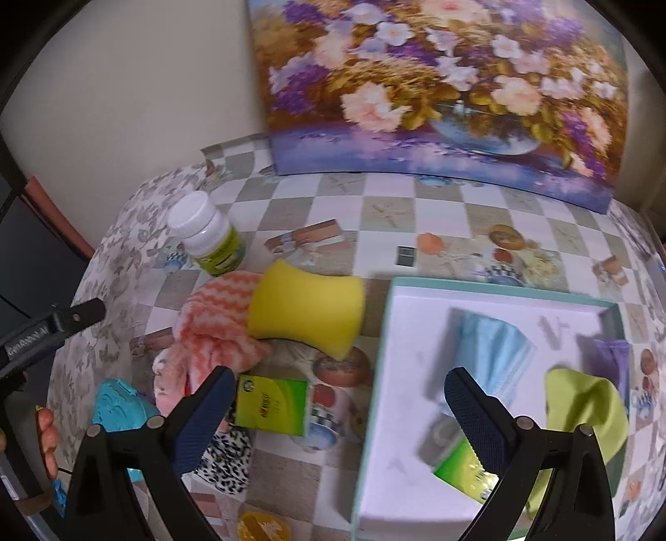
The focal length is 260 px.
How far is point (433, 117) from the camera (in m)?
0.26
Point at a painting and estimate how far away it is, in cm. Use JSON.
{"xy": [473, 107], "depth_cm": 23.2}
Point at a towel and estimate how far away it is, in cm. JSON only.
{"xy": [211, 337], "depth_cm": 20.7}
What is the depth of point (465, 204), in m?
0.29
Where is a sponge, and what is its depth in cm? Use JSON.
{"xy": [315, 311], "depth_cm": 21.3}
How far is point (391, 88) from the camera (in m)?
0.24
